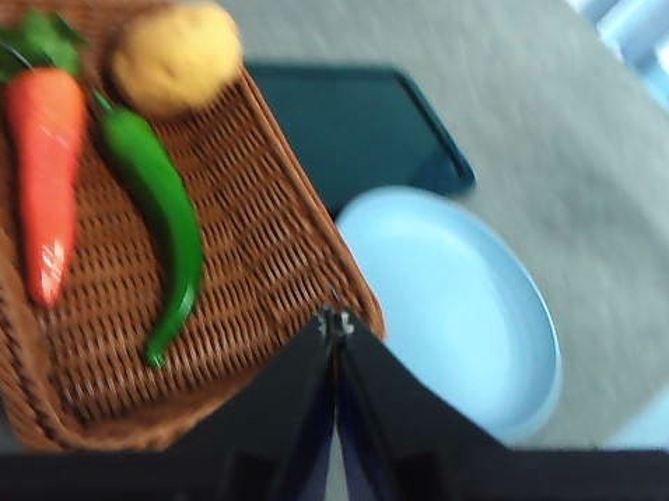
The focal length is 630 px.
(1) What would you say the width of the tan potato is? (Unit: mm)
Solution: 85
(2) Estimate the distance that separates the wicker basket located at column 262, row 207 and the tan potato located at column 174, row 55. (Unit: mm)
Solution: 108
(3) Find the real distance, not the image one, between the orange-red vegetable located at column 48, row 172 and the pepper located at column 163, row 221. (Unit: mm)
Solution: 65
